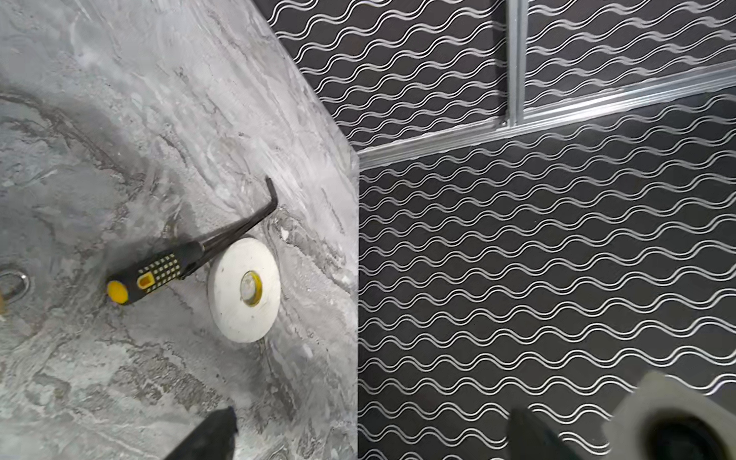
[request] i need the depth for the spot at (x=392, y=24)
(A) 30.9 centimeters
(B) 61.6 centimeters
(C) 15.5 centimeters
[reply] B
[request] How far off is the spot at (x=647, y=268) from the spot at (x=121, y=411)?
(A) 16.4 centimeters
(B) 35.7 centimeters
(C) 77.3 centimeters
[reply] C
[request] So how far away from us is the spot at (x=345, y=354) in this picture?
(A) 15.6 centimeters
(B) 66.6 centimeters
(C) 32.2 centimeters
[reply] B
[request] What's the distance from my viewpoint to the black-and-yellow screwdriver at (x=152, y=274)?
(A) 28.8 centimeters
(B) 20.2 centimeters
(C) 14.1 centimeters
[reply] A
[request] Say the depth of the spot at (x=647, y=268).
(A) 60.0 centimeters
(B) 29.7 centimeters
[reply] A
